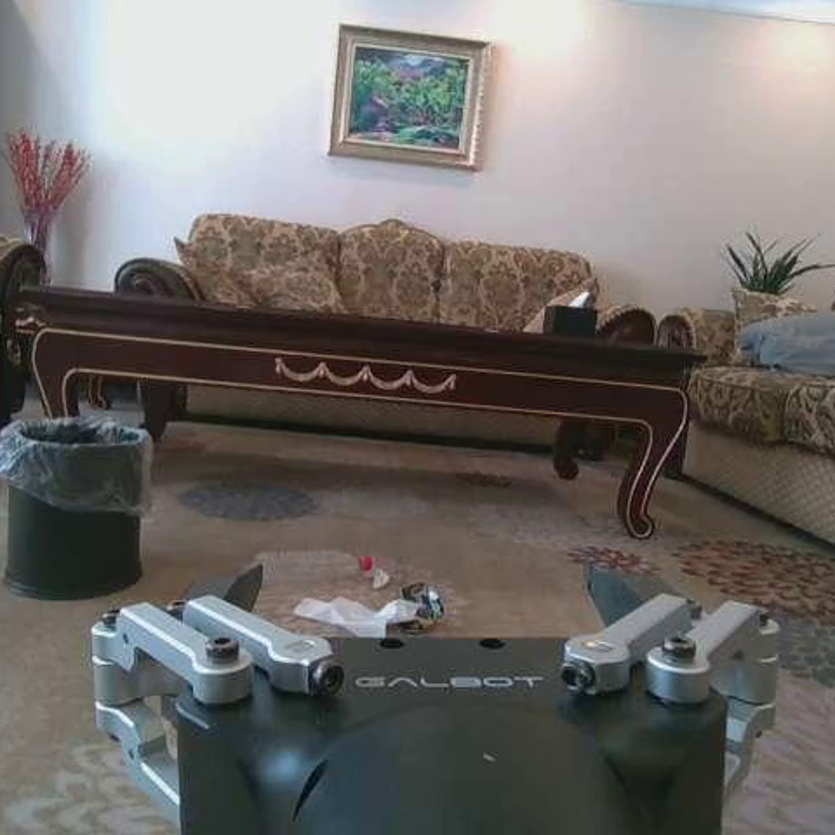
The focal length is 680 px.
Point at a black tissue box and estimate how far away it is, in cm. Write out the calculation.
Position in the image: (561, 320)
Opposite edges: (543, 321), (595, 321)
Size in the image = 595 - 543 = 52 px
Real size ~ 14.1 cm
Depth = focal length * real size / size in the image = 680 * 14.1 / 52 = 184.4 cm
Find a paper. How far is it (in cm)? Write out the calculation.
Position in the image: (343, 613)
Opposite edges: (296, 614), (411, 620)
Size in the image = sqrt((411 - 296)**2 + (620 - 614)**2) = 115 px
Real size ~ 19.3 cm
Depth = focal length * real size / size in the image = 680 * 19.3 / 115 = 114.1 cm
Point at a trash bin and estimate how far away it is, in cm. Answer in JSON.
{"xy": [73, 470], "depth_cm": 106.2}
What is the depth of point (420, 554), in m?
1.516
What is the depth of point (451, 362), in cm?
171.0
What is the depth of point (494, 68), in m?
3.567
